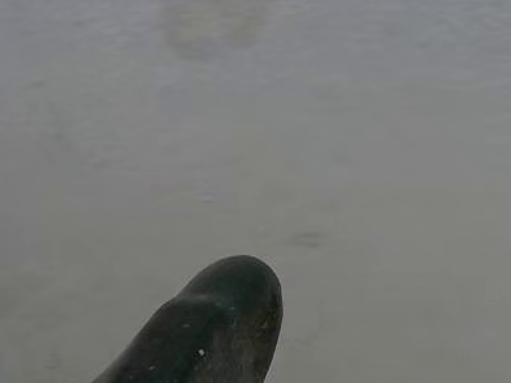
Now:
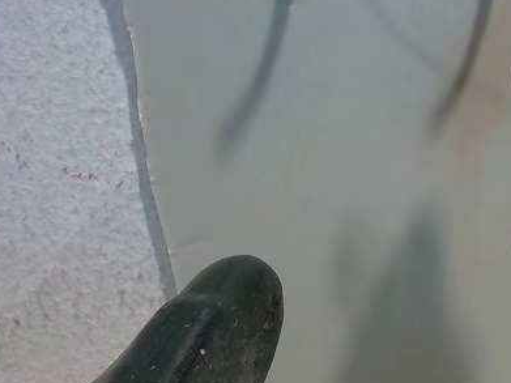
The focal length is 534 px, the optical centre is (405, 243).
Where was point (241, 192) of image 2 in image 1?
out of view
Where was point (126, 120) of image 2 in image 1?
out of view
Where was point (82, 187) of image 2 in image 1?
out of view
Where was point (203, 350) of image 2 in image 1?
on the gripper
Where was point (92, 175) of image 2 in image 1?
out of view
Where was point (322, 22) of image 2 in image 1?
out of view
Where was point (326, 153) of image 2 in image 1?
out of view
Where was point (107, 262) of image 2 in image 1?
out of view
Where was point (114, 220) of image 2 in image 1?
out of view
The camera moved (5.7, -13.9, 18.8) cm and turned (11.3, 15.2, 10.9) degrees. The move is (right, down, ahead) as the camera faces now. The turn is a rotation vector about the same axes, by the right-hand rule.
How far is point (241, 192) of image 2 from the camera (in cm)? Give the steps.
Match in image 1: out of view, so can't triangulate
Estimated depth ≈ 16.0 cm
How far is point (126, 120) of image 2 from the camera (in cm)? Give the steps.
Match in image 1: out of view, so can't triangulate
Estimated depth ≈ 14.8 cm
